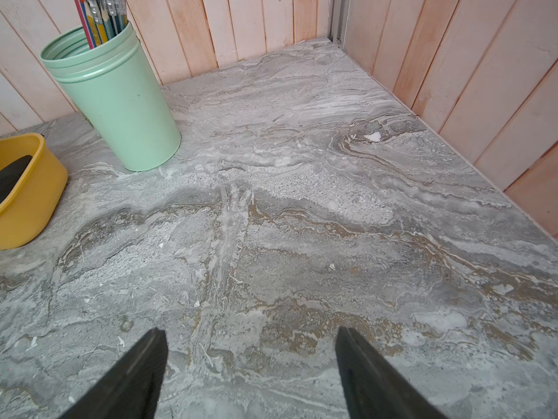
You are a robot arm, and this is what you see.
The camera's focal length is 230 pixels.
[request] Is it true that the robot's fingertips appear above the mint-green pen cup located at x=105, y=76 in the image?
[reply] no
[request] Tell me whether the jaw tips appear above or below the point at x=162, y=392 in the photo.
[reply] above
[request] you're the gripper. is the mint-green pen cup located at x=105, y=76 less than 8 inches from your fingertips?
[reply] no
